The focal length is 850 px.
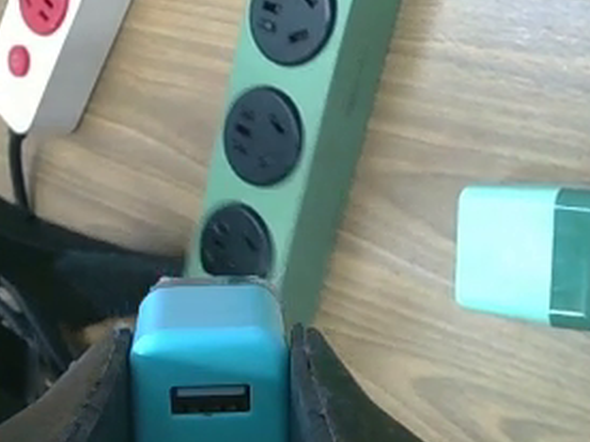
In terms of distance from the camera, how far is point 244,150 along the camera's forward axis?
1.004ft

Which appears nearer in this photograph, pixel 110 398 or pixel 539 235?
pixel 110 398

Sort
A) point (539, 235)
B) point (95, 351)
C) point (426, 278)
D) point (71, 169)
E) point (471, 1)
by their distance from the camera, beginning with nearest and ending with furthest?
1. point (95, 351)
2. point (539, 235)
3. point (471, 1)
4. point (426, 278)
5. point (71, 169)

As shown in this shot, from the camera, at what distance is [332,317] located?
330 millimetres

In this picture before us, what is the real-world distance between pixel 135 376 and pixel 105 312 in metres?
0.255

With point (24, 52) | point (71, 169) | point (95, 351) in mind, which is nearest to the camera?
point (95, 351)

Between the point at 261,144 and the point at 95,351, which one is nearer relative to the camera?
the point at 95,351

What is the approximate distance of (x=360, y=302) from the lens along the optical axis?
32.0cm

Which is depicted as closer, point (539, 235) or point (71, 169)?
point (539, 235)

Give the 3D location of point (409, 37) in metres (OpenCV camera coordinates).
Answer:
(0.039, -0.064, 0.297)

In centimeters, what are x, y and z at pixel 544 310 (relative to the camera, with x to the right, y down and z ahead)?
(7.2, 2.6, 24.8)

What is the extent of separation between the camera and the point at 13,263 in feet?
1.114

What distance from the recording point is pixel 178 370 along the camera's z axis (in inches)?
4.89

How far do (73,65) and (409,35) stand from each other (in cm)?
16.5

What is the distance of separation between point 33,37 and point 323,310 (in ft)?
0.607

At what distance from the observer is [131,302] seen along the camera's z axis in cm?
36.8

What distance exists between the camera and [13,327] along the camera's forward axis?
35.2cm

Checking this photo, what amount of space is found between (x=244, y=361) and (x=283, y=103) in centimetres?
17.8

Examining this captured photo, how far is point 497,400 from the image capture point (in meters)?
0.289

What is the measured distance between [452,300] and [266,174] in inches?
3.09

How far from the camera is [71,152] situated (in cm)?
42.1

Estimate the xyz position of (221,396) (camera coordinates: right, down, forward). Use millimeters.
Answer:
(-11, 26, 126)

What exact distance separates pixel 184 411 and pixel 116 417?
12 millimetres
